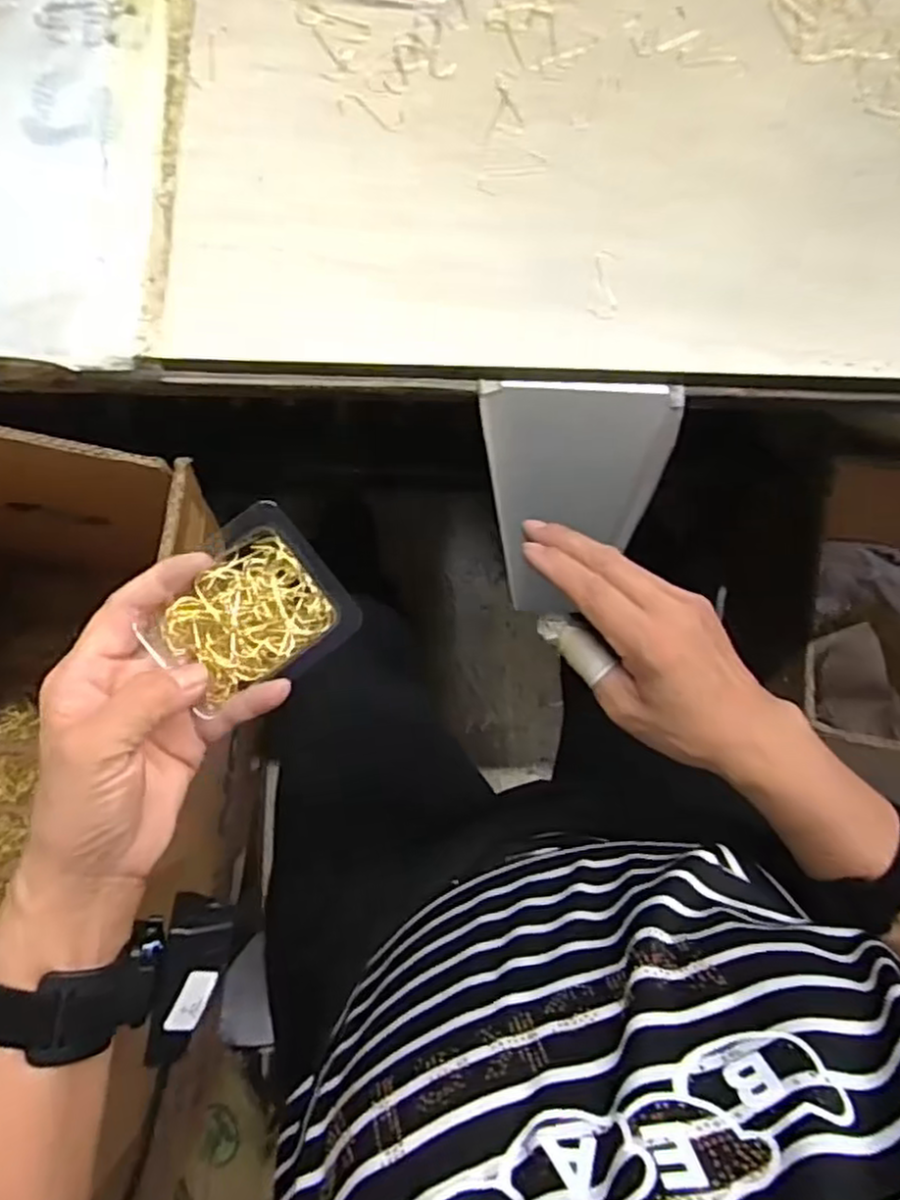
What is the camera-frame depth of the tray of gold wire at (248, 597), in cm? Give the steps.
Edges: (155, 662), (307, 541)
Physical size across the view ≈ 8.9 cm
Apparent size = √((307 - 155)² + (662 - 541)²) = 194 px
Focal length ≈ 730 px
Depth = focal length · physical size / apparent size = 730 · 8.9 / 194 = 33.5 cm
